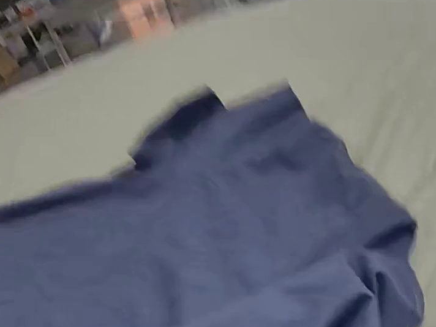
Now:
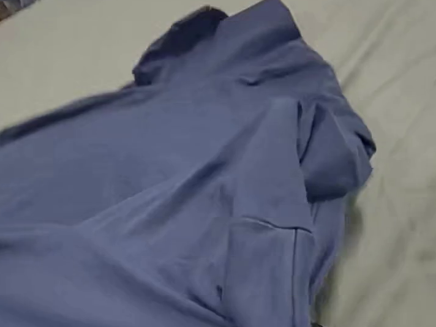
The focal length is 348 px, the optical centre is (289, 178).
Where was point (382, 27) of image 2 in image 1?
[389, 130]
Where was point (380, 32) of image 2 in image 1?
[388, 136]
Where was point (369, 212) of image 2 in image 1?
out of view
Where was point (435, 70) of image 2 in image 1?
out of view
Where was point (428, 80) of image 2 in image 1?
out of view
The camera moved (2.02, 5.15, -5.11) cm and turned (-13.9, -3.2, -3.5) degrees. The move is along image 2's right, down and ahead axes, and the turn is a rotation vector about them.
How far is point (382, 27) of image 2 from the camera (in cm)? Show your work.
In image 1: (389, 130)
Lens distortion: too large to triangulate
Depth by eye ≈ 37.7 cm
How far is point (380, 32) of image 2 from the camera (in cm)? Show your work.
In image 1: (388, 136)
Lens distortion: too large to triangulate
Depth by eye ≈ 37.2 cm
